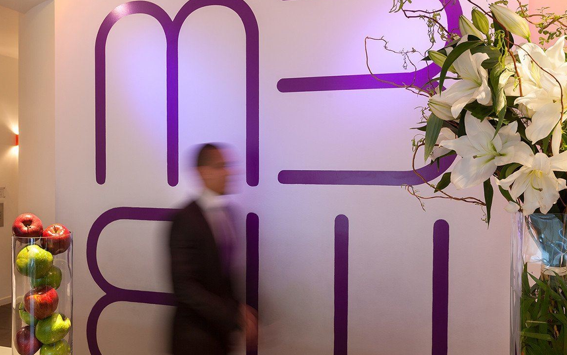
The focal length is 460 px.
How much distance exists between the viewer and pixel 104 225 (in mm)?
3062

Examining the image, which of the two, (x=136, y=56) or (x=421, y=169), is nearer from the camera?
(x=421, y=169)

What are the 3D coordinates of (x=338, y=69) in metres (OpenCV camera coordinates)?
(0.31, -0.60, 2.57)

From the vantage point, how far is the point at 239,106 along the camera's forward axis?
273 cm

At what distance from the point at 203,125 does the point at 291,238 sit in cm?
87

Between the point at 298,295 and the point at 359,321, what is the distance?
14.3 inches

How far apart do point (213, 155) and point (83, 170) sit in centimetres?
128

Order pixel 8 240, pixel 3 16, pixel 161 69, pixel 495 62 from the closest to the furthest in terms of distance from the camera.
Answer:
pixel 495 62 < pixel 161 69 < pixel 3 16 < pixel 8 240

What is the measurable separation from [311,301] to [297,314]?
114 millimetres

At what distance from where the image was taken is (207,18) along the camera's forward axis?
2805 millimetres

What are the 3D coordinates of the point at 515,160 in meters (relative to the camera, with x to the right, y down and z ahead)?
(0.39, -0.03, 0.79)

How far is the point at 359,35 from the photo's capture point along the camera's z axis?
8.32 feet

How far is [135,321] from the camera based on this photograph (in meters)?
2.98

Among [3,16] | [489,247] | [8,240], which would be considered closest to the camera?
[489,247]

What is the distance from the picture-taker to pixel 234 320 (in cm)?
217

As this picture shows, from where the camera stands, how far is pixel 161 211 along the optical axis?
9.60 ft

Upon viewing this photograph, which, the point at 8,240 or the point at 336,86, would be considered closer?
the point at 336,86

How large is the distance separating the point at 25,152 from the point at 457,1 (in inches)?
117

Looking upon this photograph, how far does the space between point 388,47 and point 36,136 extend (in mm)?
2447

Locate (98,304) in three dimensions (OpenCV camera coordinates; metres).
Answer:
(-1.22, 0.83, 3.06)

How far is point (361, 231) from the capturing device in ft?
8.36

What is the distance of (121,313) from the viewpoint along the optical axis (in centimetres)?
301

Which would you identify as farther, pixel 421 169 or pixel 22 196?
pixel 22 196
